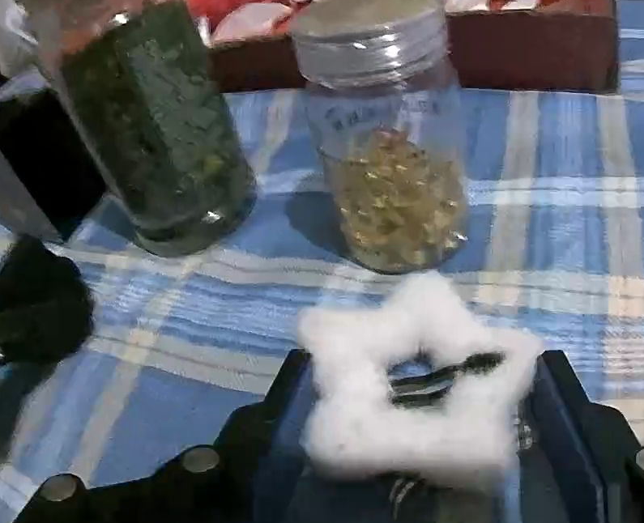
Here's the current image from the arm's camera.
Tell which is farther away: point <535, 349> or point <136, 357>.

Point <136, 357>

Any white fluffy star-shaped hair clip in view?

Yes

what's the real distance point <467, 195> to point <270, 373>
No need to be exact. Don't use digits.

Eight centimetres

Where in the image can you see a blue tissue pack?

Not found

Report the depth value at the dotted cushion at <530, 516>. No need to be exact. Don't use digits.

Not visible

